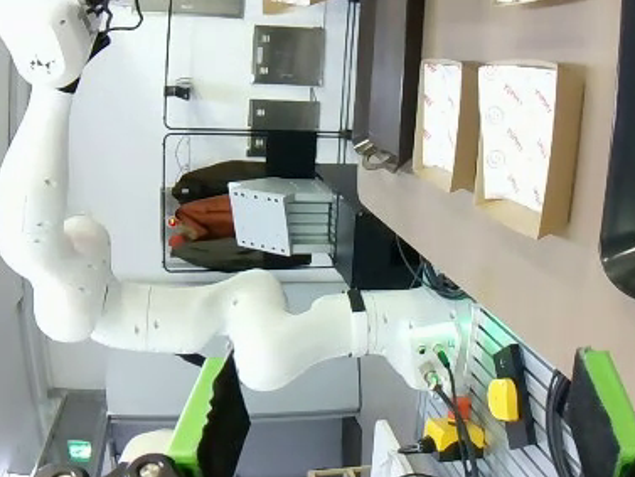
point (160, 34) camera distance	4.11 m
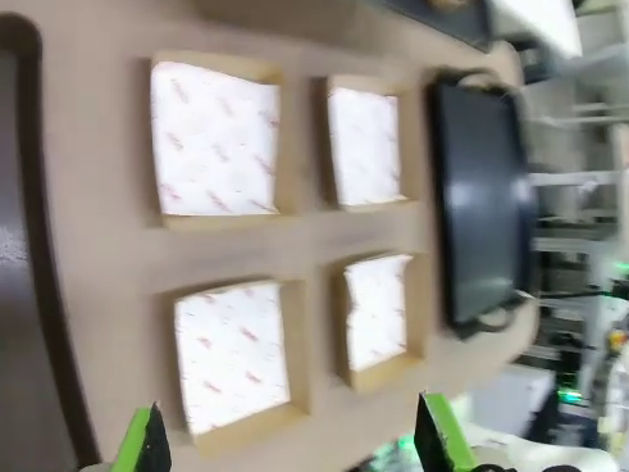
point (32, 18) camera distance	0.29 m
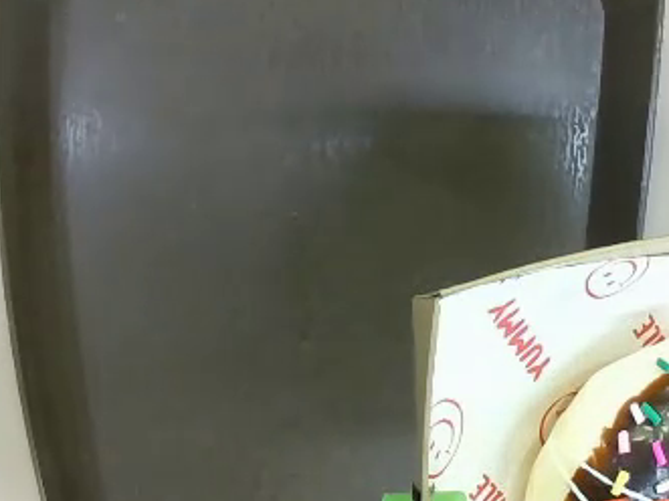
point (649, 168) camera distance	0.28 m
